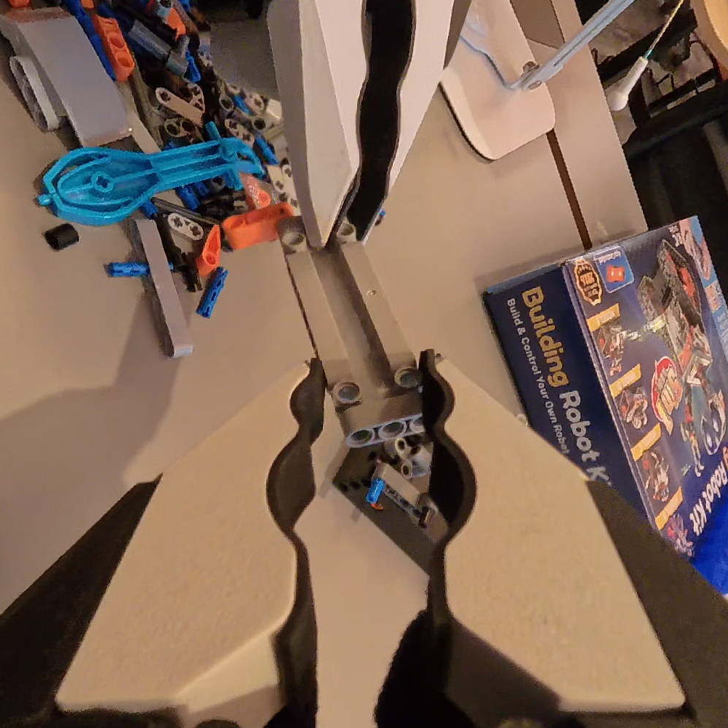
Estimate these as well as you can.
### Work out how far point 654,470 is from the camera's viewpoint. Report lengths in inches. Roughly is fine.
15 inches

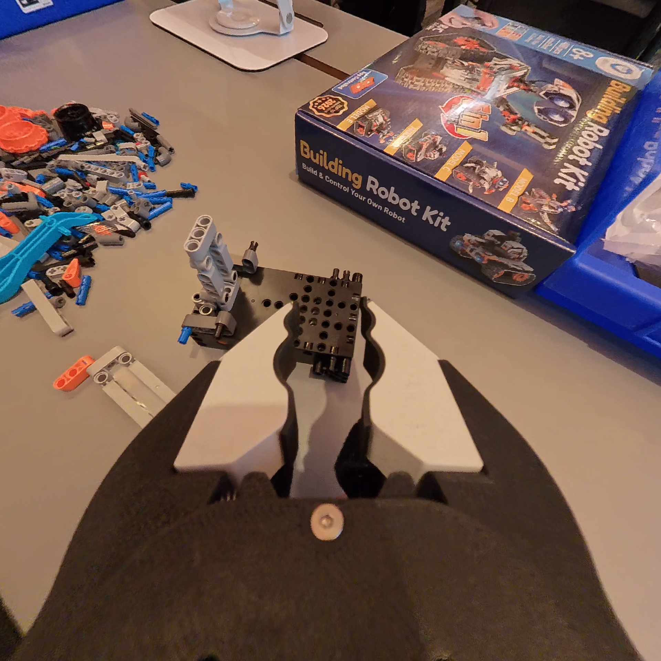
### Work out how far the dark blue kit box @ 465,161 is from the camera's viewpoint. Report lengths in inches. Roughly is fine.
8 inches

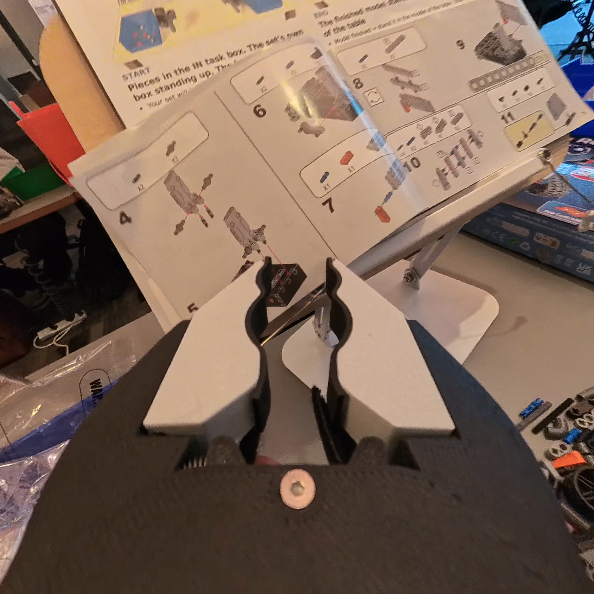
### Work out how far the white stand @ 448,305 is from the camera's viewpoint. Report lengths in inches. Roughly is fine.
13 inches

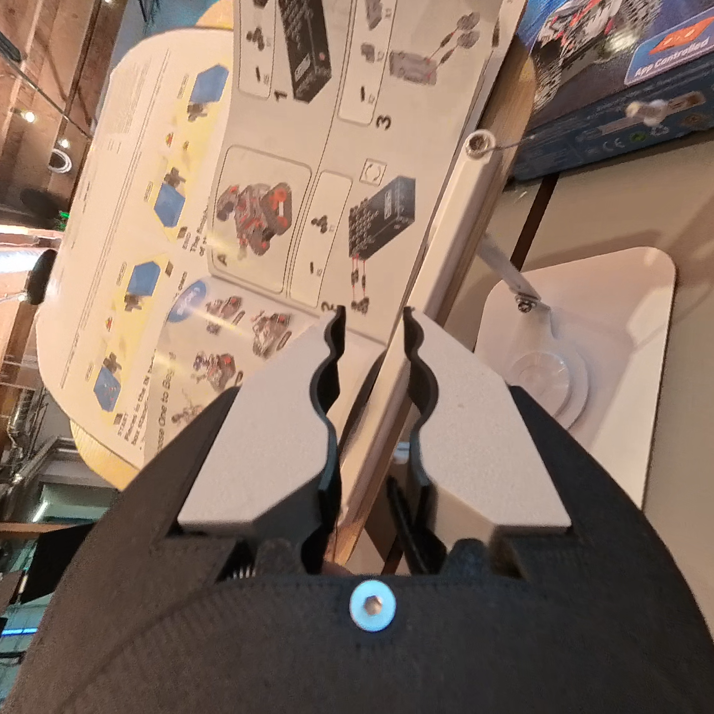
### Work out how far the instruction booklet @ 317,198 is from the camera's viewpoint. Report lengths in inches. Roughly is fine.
8 inches

